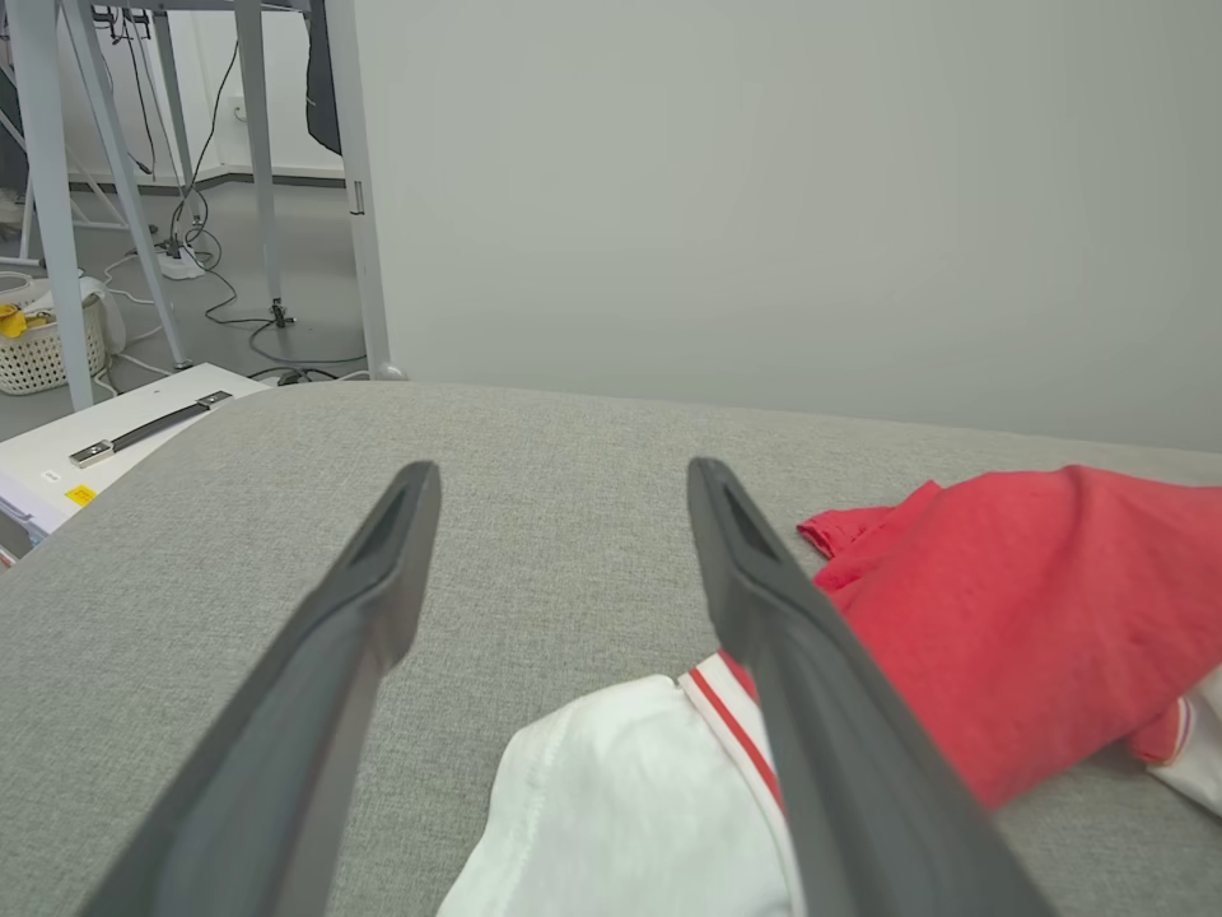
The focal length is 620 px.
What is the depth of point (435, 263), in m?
0.642
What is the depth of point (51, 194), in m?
0.794
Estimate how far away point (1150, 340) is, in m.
0.535
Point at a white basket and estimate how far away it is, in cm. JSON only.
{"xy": [22, 361], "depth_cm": 102.1}
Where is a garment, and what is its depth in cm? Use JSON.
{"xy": [1045, 594], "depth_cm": 19.8}
